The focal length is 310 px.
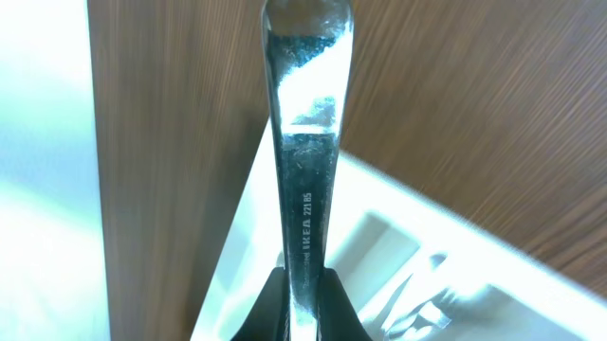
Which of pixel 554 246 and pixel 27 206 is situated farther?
pixel 27 206

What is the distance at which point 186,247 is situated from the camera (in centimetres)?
36.2

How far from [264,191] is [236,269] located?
3.59 inches

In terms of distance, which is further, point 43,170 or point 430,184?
point 43,170

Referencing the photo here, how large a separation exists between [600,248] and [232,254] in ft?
0.83

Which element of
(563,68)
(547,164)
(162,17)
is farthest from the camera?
(162,17)

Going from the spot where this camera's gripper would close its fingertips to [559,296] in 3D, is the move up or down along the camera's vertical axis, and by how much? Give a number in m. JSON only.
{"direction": "down", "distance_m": 0.054}

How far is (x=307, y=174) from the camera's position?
61mm

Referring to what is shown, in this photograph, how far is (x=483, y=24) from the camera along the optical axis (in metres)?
0.16

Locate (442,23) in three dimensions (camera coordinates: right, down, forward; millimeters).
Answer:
(79, -81, 170)

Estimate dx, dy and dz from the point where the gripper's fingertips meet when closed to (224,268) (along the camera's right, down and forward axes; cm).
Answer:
(-6.7, 5.2, 17.4)

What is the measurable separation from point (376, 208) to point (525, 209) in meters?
0.10

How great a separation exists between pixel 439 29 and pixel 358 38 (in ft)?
0.15

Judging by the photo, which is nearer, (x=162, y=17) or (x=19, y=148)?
(x=162, y=17)

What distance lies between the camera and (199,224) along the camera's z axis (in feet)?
1.09

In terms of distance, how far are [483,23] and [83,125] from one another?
364mm

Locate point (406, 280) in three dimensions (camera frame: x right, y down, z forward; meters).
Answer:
(0.089, 0.094, 0.258)

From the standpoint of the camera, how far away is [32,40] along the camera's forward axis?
0.24 m

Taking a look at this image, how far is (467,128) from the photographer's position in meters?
0.19

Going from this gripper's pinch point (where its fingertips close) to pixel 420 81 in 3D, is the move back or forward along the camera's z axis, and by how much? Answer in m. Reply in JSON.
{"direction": "forward", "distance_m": 0.092}

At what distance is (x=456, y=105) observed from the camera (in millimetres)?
185

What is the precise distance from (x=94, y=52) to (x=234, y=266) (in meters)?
0.23

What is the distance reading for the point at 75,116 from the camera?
308 mm

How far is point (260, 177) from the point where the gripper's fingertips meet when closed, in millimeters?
121

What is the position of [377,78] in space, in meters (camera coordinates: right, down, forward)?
(0.049, -0.058, 0.196)

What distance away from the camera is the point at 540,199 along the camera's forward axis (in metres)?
0.19

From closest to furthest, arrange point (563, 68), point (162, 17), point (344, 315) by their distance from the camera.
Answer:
1. point (344, 315)
2. point (563, 68)
3. point (162, 17)
